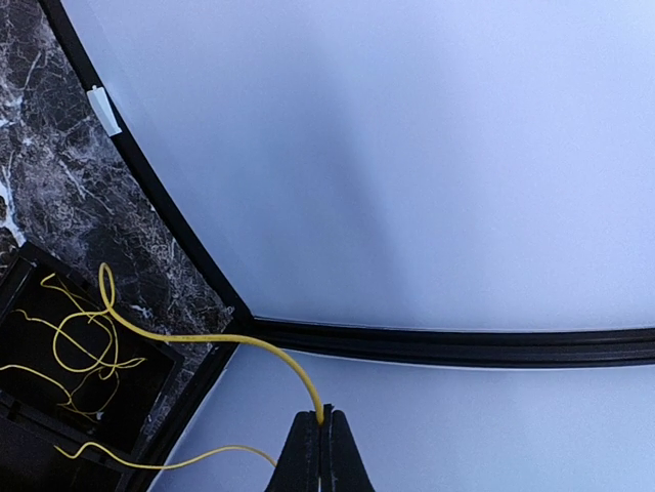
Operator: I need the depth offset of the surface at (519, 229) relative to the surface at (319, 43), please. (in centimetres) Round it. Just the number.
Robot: 4
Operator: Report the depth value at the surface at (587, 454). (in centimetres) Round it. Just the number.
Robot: 22
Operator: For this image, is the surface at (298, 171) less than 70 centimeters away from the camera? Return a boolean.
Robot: True
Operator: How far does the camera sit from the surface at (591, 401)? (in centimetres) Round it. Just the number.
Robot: 26
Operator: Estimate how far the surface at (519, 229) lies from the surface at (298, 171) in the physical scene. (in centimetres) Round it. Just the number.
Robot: 20
